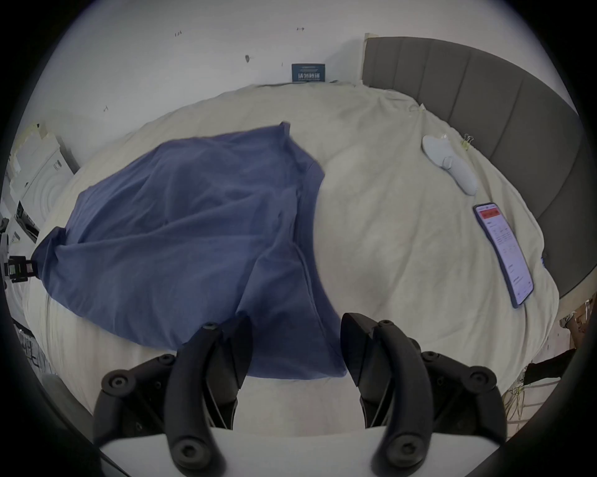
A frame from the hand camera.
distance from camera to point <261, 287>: 16.8 cm
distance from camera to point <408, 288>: 13.0 cm
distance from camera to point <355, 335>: 11.2 cm
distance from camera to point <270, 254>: 18.2 cm
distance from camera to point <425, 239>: 15.3 cm
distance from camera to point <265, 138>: 22.2 cm
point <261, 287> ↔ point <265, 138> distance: 19.8 cm
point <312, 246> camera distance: 15.1 cm
